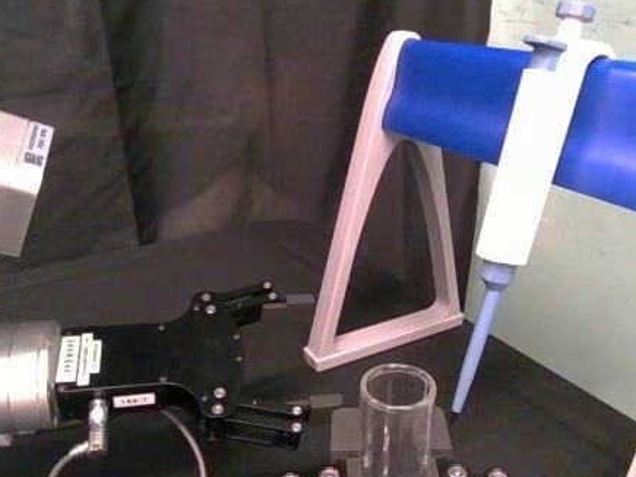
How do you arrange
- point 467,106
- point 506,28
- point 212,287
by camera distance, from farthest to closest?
point 506,28 > point 212,287 > point 467,106

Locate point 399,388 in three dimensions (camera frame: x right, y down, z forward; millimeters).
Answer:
(21, 38, 145)

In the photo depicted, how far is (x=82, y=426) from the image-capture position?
43.5 centimetres

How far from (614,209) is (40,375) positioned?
68.4 centimetres

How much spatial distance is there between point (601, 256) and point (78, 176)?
67.1 cm

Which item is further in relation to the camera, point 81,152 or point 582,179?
point 81,152

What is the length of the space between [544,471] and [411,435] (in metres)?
0.315

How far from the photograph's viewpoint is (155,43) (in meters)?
0.670

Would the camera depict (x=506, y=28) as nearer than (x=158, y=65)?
No

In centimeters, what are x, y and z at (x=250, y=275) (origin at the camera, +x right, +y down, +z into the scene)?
(-7.7, 4.3, 67.2)

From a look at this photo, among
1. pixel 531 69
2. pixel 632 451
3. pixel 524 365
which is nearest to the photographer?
pixel 531 69

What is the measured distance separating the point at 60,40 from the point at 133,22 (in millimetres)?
81

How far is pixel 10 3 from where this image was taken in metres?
0.582

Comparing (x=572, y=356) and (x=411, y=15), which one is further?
(x=572, y=356)

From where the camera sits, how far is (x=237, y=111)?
751 millimetres

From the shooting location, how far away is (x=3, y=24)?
58.6cm

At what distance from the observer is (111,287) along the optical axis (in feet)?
2.141

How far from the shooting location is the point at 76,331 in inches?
12.73

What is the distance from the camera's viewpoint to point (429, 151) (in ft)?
1.552

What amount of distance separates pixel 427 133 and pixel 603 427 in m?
0.265

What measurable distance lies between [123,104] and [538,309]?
656 mm

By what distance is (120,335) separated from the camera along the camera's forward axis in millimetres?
326

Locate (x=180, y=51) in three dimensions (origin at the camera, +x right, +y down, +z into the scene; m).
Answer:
(-0.162, -0.221, 0.688)
